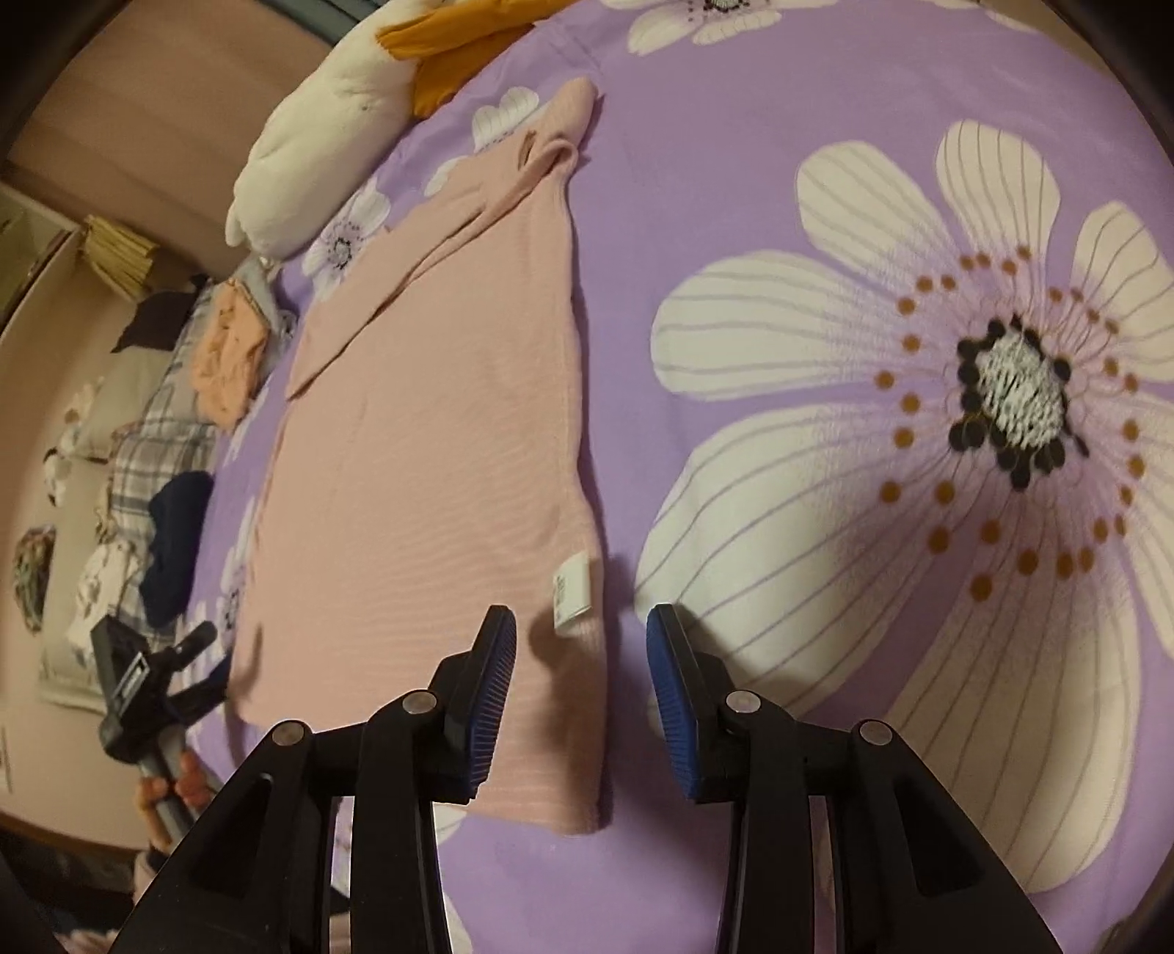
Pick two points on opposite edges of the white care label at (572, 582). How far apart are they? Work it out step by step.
Real span ≈ 2.0 cm
Opposite edges: (572, 555), (572, 621)
Span in pixels = 621 − 555 = 66 px
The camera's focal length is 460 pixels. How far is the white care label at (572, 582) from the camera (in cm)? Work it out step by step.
Distance = focal length × real span ÷ span in pixels = 460 × 2.0 ÷ 66 = 13.9 cm
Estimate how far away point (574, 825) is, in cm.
10.6
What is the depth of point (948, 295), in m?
0.09
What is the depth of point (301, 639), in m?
0.24
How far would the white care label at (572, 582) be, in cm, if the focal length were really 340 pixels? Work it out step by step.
Distance = focal length × real span ÷ span in pixels = 340 × 2.0 ÷ 66 = 10.3 cm
